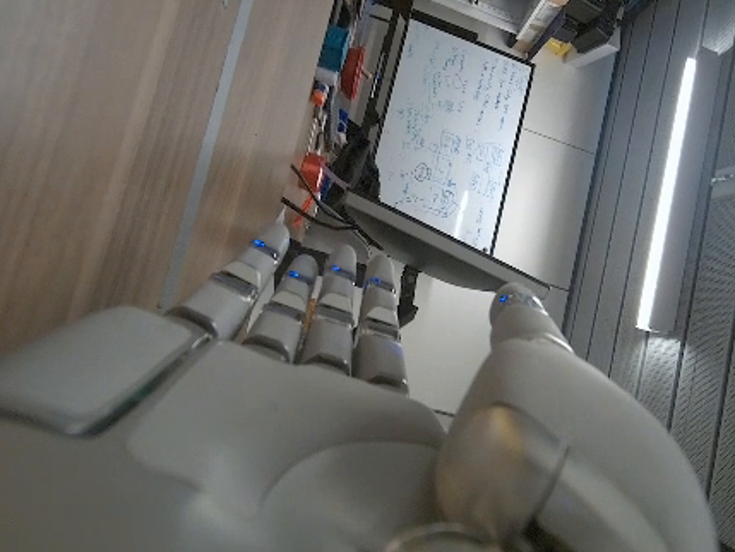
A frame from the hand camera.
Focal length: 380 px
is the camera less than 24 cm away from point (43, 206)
Yes
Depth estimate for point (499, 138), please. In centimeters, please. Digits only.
202.9
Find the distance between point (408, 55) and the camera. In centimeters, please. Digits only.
200.7
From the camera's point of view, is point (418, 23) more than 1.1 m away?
Yes
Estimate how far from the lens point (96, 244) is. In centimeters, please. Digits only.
18.5
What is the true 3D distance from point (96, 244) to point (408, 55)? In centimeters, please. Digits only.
214.2
